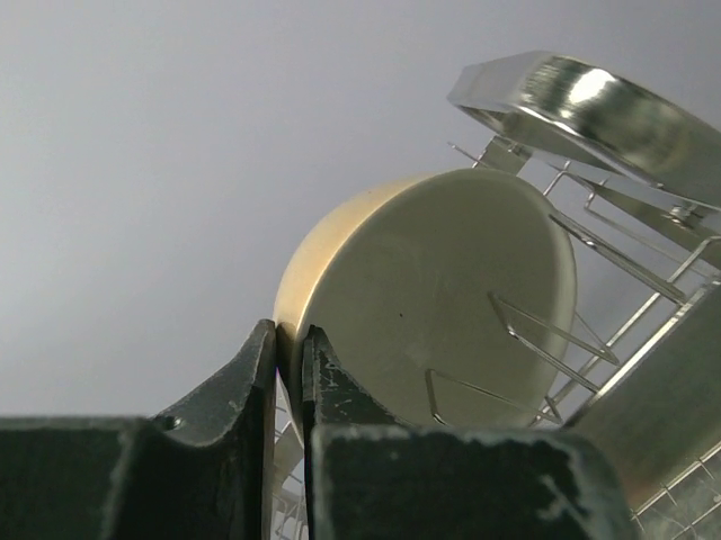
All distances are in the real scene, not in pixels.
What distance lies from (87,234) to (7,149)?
0.430 feet

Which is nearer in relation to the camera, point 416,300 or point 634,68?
point 416,300

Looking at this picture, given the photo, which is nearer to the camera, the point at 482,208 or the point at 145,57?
the point at 482,208

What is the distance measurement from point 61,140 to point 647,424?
0.609m

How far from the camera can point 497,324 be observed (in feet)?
0.618

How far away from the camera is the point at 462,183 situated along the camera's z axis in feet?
0.501

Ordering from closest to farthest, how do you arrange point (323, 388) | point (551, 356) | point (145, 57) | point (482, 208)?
point (323, 388) < point (482, 208) < point (551, 356) < point (145, 57)

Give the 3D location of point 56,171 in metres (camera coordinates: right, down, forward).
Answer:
(-0.354, -0.115, 0.535)

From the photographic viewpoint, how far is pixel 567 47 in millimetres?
556

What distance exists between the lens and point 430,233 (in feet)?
0.548

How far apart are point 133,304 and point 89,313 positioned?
0.187 feet

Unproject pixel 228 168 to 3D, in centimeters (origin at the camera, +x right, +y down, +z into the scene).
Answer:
(-15.4, -11.8, 55.3)

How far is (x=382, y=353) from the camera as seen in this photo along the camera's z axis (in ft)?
0.584

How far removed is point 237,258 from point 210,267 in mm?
35

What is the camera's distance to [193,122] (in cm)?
54.0

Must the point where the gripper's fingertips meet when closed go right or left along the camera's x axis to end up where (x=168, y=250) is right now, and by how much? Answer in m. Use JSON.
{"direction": "left", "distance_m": 0.210}

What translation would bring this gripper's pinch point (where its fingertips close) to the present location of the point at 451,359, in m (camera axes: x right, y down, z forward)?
(0.054, 0.016, 0.043)

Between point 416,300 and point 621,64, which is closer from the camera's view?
point 416,300

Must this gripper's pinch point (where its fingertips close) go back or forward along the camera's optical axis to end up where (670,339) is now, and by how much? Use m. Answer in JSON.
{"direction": "back", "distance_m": 0.028}

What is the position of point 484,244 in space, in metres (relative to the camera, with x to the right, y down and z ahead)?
(0.043, -0.009, 0.173)

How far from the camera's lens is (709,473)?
484mm

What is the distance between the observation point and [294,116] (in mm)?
548

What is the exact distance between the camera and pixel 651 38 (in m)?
0.558

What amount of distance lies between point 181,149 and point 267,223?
0.130 metres

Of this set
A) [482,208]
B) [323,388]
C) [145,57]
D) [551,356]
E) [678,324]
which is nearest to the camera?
[323,388]

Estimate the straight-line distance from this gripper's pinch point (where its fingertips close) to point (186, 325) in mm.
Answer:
480

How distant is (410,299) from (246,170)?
42.4cm
